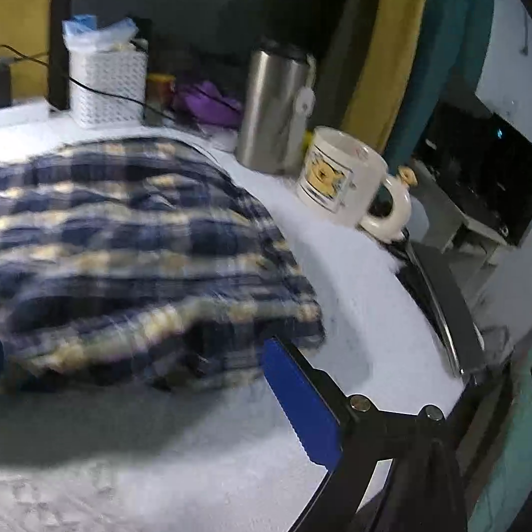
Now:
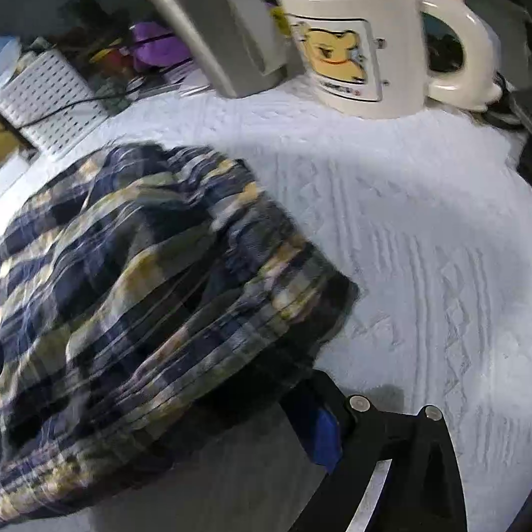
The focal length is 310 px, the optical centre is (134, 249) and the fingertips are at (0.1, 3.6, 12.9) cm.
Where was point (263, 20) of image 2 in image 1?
[298, 138]
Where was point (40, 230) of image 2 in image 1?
[109, 176]
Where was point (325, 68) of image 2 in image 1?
[316, 182]
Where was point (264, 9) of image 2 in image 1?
[302, 133]
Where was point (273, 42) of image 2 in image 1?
[295, 152]
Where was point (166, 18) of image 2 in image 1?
[245, 99]
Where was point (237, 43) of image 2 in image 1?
[274, 140]
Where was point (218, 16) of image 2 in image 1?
[277, 120]
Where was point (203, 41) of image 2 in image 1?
[255, 126]
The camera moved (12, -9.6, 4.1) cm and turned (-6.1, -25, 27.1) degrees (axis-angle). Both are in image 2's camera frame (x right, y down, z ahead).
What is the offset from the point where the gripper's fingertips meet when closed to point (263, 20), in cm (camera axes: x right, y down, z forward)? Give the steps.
Match in image 1: (298, 138)
Lens distortion: noticeable, but triangulation still works here
Without the rotation = (298, 138) rotated by (6.1, 25, -27.1) degrees = (428, -89)
Disparity in x = 428 − 263 = 165 px
Pixels from centre = 428 − 134 = 294 px
Depth = (focal length × move right − pixels from centre × move ahead) / disparity = (310 × 12 − 294 × 4.1) / 165 = (3720 − 1205.4) / 165 = 2514.6 / 165 = 15.2 cm
Right of the camera ≈ 8.6 cm
Down from the camera ≈ -15.4 cm
Offset = (right, down, depth) − fingertips = (8.6, -15.4, 15.2) − (0.1, 3.6, 12.9) = (8.5, -19.0, 2.3) cm
Between the fingers? no
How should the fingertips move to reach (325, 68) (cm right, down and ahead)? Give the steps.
Match in image 1: (316, 182)
Lens distortion: noticeable, but triangulation still works here
Without the rotation = (316, 182) rotated by (6.1, 25, -27.1) degrees = (492, -54)
Disparity in x = 492 − 325 = 167 px
Pixels from centre = 492 − 134 = 358 px
Depth = (focal length × move right − pixels from centre × move ahead) / disparity = (310 × 12 − 358 × 4.1) / 167 = (3720 − 1467.8) / 167 = 2252.2 / 167 = 13.5 cm
Right of the camera ≈ 11.4 cm
Down from the camera ≈ -10.9 cm
Offset = (right, down, depth) − fingertips = (11.4, -10.9, 13.5) − (0.1, 3.6, 12.9) = (11.3, -14.5, 0.6) cm
Between the fingers? no
